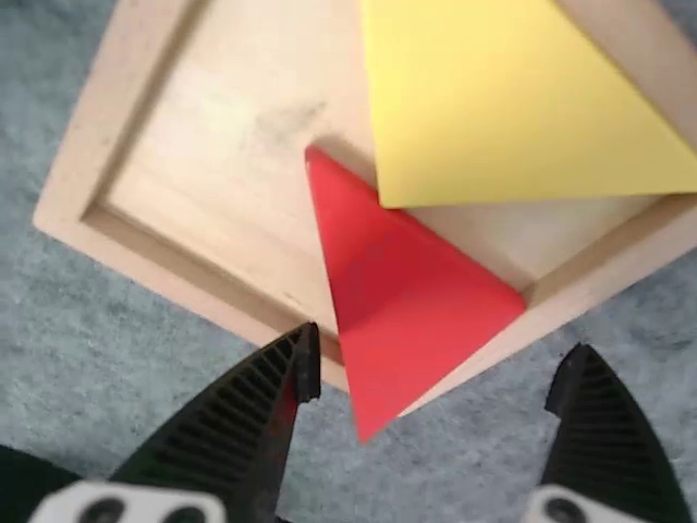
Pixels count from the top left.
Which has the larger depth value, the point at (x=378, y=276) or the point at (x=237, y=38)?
The point at (x=378, y=276).
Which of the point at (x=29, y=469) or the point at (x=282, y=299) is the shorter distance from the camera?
It looks like the point at (x=282, y=299) is nearer.
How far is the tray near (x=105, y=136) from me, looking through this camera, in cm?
The depth is 11.5 cm.
